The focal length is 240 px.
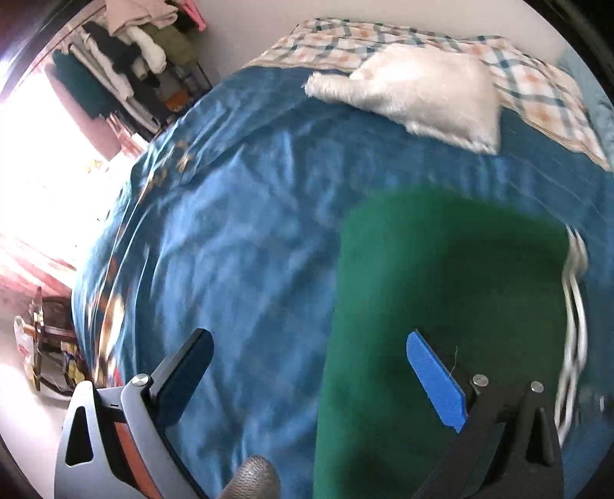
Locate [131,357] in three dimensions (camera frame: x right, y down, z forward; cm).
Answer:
(-29.3, 16.0, 27.7)

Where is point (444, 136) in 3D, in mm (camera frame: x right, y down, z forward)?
(225, -207, 304)

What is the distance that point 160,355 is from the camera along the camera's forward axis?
0.879 feet

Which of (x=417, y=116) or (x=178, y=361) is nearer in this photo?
(x=178, y=361)

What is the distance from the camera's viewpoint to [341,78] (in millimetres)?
330

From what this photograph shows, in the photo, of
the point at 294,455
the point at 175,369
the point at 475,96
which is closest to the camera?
the point at 175,369

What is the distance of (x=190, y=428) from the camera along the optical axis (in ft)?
0.713

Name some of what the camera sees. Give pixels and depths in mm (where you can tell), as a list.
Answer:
- checked pillow (537, 88)
- green garment (441, 307)
- blue bedspread (238, 246): 312 mm
- white fluffy cushion (418, 96): 268 mm

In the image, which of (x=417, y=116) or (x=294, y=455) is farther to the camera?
(x=417, y=116)

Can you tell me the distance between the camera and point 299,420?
206 millimetres

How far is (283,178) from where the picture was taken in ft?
1.111

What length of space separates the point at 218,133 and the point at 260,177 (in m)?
0.206

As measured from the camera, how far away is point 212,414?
0.223 m

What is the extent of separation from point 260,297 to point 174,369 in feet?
0.667

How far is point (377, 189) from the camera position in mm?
298

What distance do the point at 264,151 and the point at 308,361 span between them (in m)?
0.338

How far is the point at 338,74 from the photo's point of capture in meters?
0.426

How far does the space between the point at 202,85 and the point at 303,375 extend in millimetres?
1970
